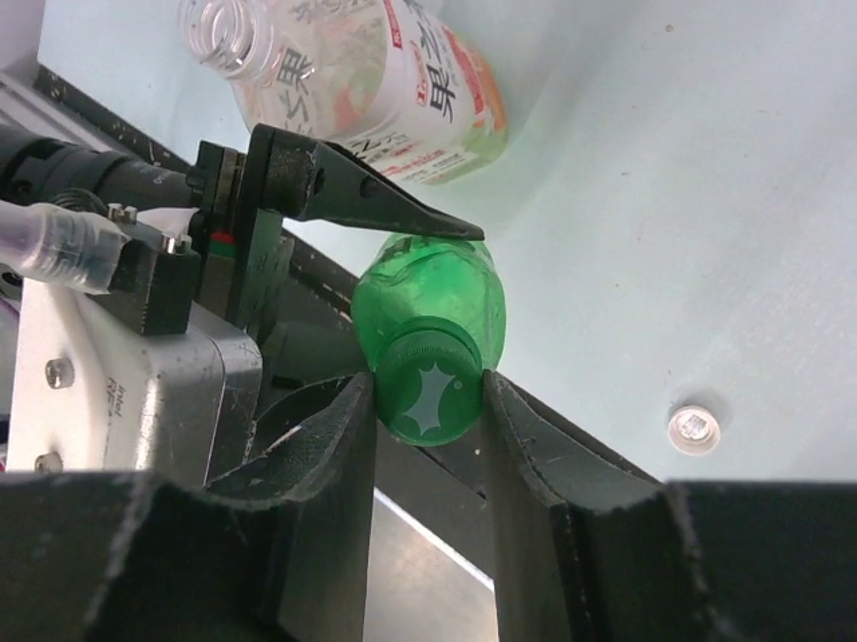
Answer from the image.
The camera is 14.5 inches above the work surface.
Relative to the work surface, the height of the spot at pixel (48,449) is 12.3 inches.
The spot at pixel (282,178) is 10.0 inches above the work surface.
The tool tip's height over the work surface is 9.3 inches.
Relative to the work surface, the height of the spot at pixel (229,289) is 10.2 inches.
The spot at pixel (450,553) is 0.0 inches above the work surface.
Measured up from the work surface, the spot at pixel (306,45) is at 7.7 inches.
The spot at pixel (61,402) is 12.3 inches above the work surface.
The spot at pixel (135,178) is 10.0 inches above the work surface.
